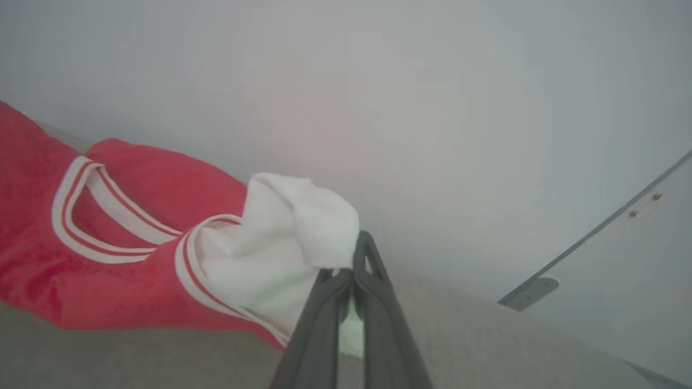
Input: Say the depth of the surface at (394,227).
Output: 0.458 meters
Input: Can you tell if the surface at (473,29) is closer to the camera than the surface at (177,136)?
Output: yes
Input: How far does the surface at (306,48) lie from the point of view of this shot?
Output: 0.309 meters
Input: Estimate the real-world distance between the surface at (473,29) and the surface at (306,48).
Output: 0.178 meters
Input: What depth does the camera see the surface at (438,60) at?
Output: 0.287 meters
Input: What's the spatial distance between the surface at (438,60) and the surface at (394,227)?
Output: 0.264 meters
